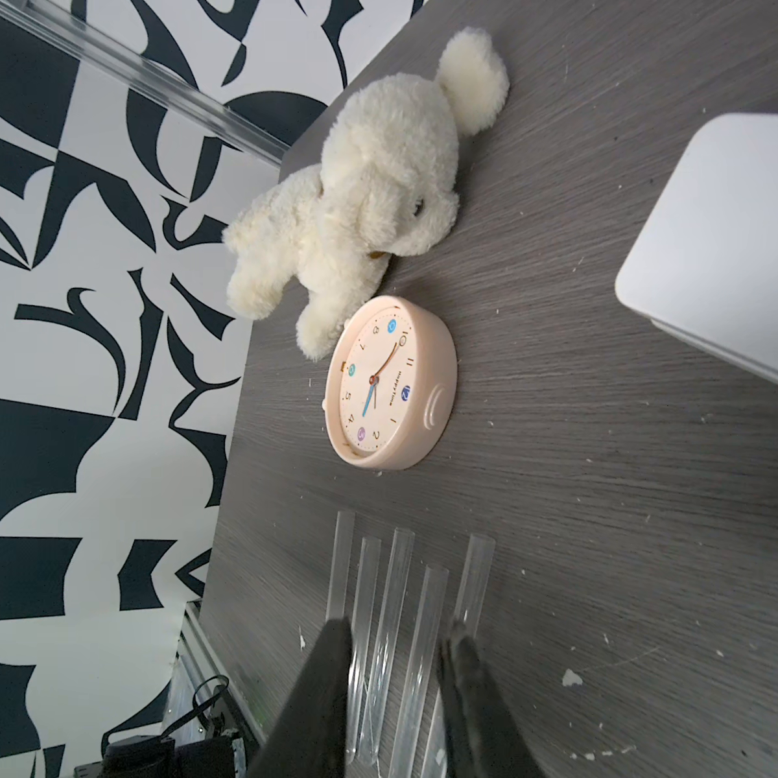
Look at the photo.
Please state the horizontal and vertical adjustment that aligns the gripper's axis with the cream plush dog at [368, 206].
0.030 m left, then 0.062 m up
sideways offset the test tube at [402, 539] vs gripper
0.007 m left
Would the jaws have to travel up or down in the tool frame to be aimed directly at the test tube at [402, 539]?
down
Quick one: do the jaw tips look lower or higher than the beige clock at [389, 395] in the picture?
lower
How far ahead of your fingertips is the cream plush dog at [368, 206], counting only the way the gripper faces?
0.242 m
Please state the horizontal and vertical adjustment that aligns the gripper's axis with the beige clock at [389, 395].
0.017 m left, then 0.053 m down
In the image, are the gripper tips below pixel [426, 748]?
no
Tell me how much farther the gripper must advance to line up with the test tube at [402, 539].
0.176 m
